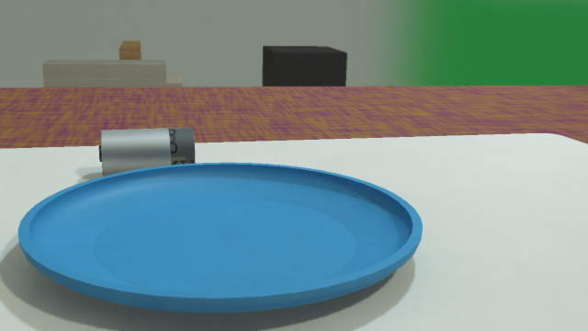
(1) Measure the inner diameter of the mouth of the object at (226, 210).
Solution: 15.1 cm
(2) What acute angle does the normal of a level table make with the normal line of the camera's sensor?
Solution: 75°
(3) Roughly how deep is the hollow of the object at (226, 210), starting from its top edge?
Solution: 1.2 cm
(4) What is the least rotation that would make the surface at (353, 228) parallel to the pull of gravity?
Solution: 79°
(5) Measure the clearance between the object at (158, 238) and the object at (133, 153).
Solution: 2.2 cm
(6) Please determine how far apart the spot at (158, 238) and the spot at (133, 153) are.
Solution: 9.6 cm
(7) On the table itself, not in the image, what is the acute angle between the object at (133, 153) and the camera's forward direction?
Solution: 74°
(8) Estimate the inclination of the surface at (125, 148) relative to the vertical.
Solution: 24°
